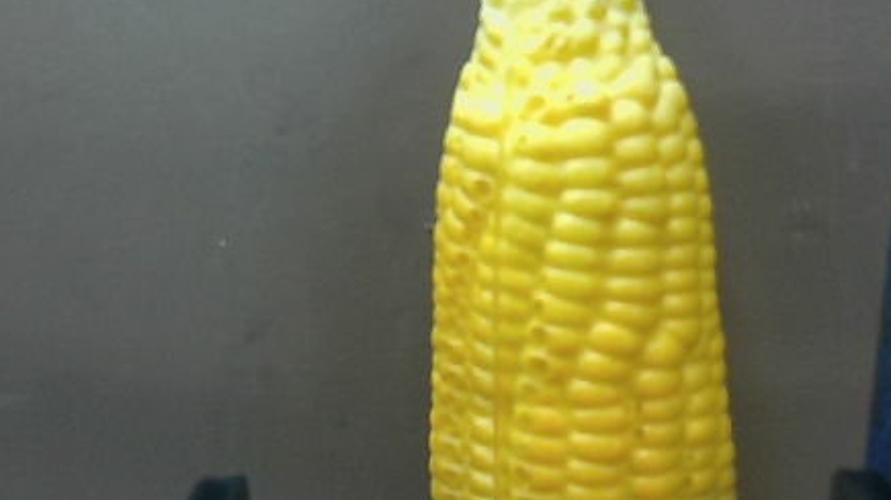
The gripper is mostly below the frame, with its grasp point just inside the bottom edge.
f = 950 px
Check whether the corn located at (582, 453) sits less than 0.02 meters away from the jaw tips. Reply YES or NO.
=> NO.
